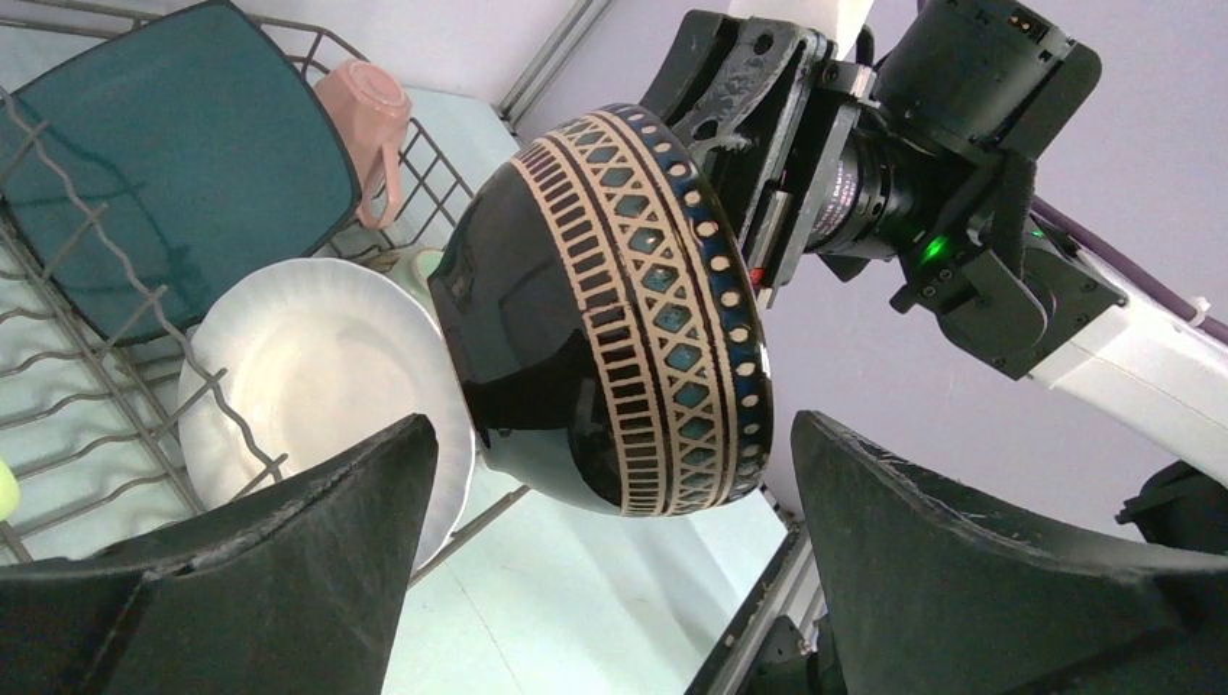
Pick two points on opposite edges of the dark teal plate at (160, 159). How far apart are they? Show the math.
Physical span ~ 18.9 cm
Edge pixels: (29, 249), (307, 82)
Span in pixels = sqrt((307 - 29)**2 + (249 - 82)**2) = 324 px
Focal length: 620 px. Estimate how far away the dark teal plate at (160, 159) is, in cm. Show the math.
Depth = focal length * physical span / span in pixels = 620 * 18.9 / 324 = 36.2 cm
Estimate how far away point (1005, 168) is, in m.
0.256
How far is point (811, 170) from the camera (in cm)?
21.6
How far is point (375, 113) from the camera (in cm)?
48.5
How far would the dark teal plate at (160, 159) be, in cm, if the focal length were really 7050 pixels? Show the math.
Depth = focal length * physical span / span in pixels = 7050 * 18.9 / 324 = 411.2 cm
